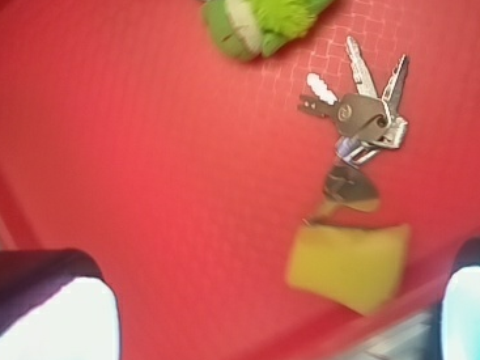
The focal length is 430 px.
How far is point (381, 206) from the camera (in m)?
0.225
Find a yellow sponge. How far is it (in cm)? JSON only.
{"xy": [353, 266], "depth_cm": 21.6}
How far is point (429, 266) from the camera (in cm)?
22.0
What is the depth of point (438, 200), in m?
0.221
